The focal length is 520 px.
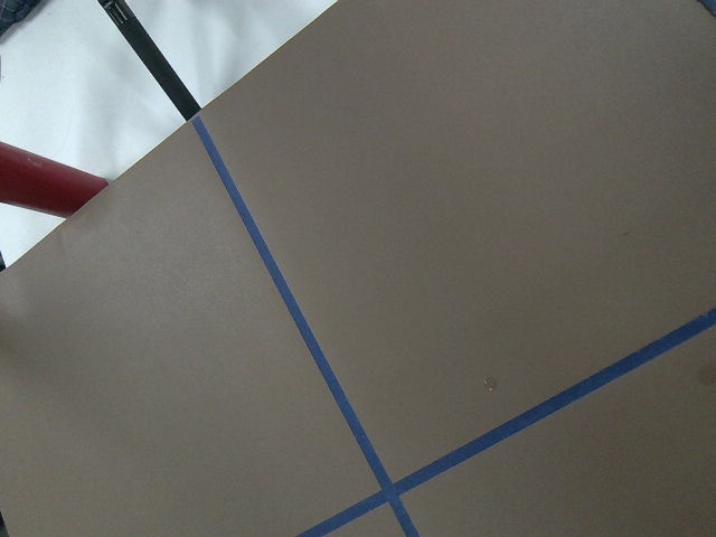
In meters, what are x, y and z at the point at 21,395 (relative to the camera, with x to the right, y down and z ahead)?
(-0.361, 0.133, 0.556)

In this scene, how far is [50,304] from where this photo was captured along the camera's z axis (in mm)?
558

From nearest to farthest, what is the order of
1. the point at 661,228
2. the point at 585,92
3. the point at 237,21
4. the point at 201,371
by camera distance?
1. the point at 661,228
2. the point at 585,92
3. the point at 201,371
4. the point at 237,21

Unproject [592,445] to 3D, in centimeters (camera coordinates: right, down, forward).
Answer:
(16.9, 12.6, 37.5)

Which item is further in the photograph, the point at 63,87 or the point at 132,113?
the point at 63,87

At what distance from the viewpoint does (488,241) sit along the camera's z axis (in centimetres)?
41.7

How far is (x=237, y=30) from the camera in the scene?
64.0 centimetres

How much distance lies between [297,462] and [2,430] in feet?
1.147

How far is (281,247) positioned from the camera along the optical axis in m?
0.476

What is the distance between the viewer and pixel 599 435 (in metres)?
0.375

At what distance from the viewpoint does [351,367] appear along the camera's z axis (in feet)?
1.447

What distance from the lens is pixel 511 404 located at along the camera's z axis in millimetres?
396

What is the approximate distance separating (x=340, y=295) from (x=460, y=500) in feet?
0.618

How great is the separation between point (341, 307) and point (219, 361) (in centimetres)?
13.0

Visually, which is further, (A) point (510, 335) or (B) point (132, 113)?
(B) point (132, 113)

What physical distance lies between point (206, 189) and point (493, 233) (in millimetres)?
279

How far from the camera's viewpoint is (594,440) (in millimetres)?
375

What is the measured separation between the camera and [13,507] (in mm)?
541

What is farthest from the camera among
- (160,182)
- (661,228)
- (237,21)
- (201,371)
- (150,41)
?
(237,21)

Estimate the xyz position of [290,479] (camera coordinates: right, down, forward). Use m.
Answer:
(-0.059, 0.179, 0.447)

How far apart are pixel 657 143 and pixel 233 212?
0.361 meters

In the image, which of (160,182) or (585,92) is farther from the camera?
(160,182)

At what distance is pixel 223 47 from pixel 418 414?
0.503 m
